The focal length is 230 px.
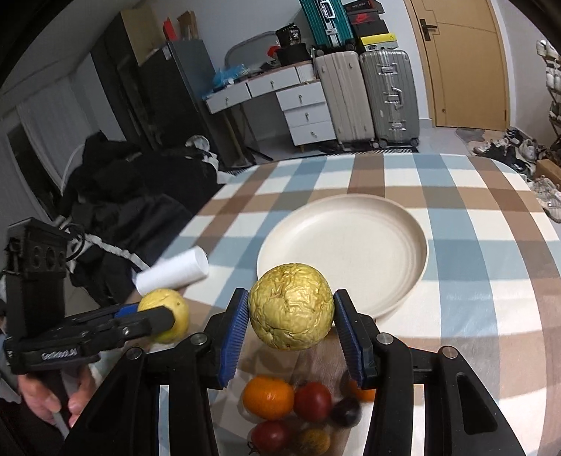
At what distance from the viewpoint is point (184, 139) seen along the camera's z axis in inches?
77.31

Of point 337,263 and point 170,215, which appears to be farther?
point 170,215

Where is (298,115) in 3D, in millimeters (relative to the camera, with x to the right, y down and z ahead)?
(127, -860, 1569)

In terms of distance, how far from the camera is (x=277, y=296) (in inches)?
4.09

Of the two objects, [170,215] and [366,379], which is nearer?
[366,379]

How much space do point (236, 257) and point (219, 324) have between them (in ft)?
0.819

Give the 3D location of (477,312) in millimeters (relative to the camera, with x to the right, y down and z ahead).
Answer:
(190, 79, 146)

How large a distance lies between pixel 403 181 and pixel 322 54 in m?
1.453

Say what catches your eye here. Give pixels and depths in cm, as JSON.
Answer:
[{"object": "plate", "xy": [343, 251], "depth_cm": 26.8}, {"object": "dark plum", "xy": [345, 410], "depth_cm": 11.9}, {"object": "wrinkled yellow fruit", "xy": [291, 307], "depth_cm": 9.9}]

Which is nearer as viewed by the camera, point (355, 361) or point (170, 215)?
point (355, 361)

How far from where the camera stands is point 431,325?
161mm

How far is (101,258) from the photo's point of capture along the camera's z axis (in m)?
0.560

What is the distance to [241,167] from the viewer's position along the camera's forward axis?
2.035 meters

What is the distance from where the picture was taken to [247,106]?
2038 mm

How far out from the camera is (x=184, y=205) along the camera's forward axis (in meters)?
0.663

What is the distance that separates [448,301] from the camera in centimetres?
17.0

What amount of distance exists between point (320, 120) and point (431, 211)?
59.12 inches

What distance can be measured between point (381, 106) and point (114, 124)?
9.825 ft
